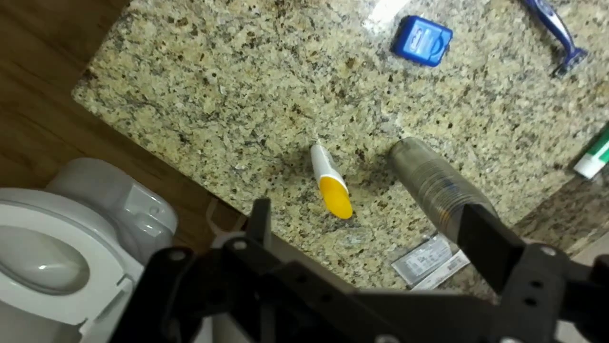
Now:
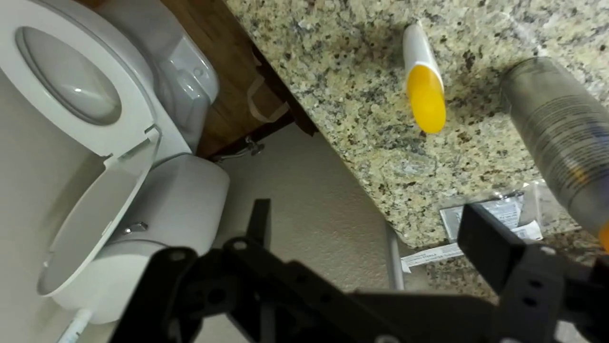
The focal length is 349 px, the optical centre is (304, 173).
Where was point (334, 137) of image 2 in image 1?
[288, 236]
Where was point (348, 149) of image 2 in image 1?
[303, 242]
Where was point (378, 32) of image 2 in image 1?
[293, 156]
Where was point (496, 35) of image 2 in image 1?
[370, 134]
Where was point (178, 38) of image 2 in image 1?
[129, 187]
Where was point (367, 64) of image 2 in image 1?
[293, 178]
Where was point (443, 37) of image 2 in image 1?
[337, 146]
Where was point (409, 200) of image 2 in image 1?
[365, 265]
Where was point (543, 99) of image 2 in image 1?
[413, 168]
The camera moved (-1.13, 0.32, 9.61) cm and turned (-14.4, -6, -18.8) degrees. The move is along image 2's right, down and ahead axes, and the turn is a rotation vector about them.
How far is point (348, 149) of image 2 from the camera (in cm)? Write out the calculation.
Same point in image 1: (303, 242)
Lens distortion: small
With the camera's turn undone = (303, 242) rotated by (14.4, 6, 18.8) degrees = (331, 157)
Disparity in x = 331 - 348 = -17 px
Pixels from centre = 331 - 304 = 27 px
Depth = (focal length * move right - pixels from centre * move ahead) / disparity = (349 * (-1.13) - 27 * 9.61) / (-17) = (-394.37 - 259.47) / (-17) = -653.84 / (-17) = 38.5 cm
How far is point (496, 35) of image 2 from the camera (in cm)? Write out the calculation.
Same point in image 1: (370, 134)
Lens distortion: small
With the camera's turn undone = (370, 134) rotated by (14.4, 6, 18.8) degrees = (438, 72)
Disparity in x = 438 - 496 = -58 px
Pixels from centre = 438 - 304 = 134 px
Depth = (focal length * move right - pixels from centre * move ahead) / disparity = (349 * (-1.13) - 134 * 9.61) / (-58) = (-394.37 - 1287.74) / (-58) = -1682.11 / (-58) = 29.0 cm
